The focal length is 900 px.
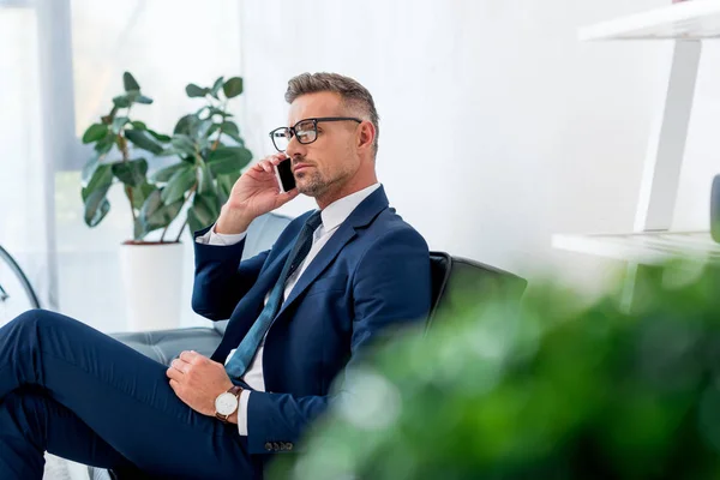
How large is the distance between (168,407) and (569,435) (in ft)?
5.08

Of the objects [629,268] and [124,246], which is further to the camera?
[124,246]

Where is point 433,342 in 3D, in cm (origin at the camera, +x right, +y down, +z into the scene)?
(2, 3, 22)

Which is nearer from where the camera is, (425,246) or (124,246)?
(425,246)

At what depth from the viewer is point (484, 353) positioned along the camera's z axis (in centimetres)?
21

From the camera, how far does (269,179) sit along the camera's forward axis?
2.20m

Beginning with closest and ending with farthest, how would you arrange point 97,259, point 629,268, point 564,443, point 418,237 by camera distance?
1. point 564,443
2. point 629,268
3. point 418,237
4. point 97,259

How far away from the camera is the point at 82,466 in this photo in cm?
250

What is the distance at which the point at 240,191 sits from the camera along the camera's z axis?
2.14 m

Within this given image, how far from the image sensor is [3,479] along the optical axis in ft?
5.49

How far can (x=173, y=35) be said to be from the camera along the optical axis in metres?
4.65

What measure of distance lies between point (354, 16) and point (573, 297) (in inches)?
122

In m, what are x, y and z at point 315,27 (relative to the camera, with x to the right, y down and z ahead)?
(-0.18, -0.86, 3.66)

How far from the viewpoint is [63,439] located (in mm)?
1782

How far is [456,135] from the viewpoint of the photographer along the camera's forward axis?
2428mm

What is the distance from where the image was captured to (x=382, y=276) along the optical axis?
1.66 m

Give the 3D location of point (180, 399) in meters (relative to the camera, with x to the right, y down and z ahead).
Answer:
(-0.34, 0.30, 1.69)

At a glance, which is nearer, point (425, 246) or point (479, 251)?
point (425, 246)

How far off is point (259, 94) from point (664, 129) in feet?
11.0

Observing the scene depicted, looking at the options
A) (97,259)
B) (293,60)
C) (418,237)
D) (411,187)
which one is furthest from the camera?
(97,259)

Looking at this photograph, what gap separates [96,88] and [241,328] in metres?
2.92

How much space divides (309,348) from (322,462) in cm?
152

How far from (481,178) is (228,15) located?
2.83 meters
